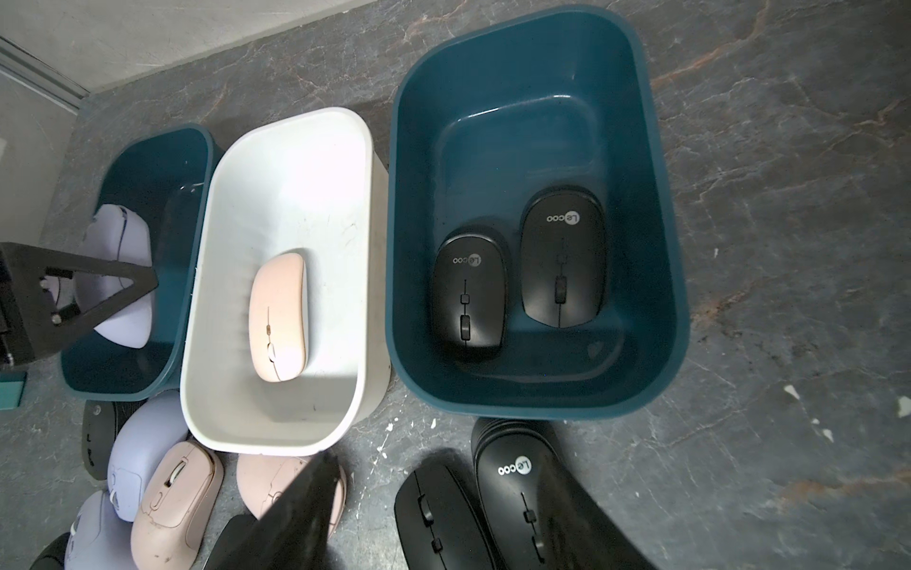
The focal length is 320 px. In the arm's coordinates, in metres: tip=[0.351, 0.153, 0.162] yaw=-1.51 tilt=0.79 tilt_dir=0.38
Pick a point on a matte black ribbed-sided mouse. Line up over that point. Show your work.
Matte black ribbed-sided mouse: pixel (469, 268)
Where the gripper would land: (497, 420)
Gap right in the picture ≈ -0.014 m
Gap up in the picture ≈ 0.095 m
Picture right, in the arm's axes = (cos(yaw), sin(yaw)) = (cos(-1.51), sin(-1.51)) = (0.061, -0.998)
Picture up, in the arm's axes = (-sin(yaw), cos(yaw)) = (0.998, 0.061)
Move = gap right × picture right + gap up × picture up = -0.014 × (0.061, -0.998) + 0.095 × (0.998, 0.061) = (0.094, 0.020) m
New position = tip + move = (0.351, 0.153) + (0.094, 0.020) = (0.445, 0.173) m
Distance to move = √(0.094² + 0.020²) = 0.096 m
Lined up to begin with (within 0.02 m)? 0.096 ≥ 0.02, so no
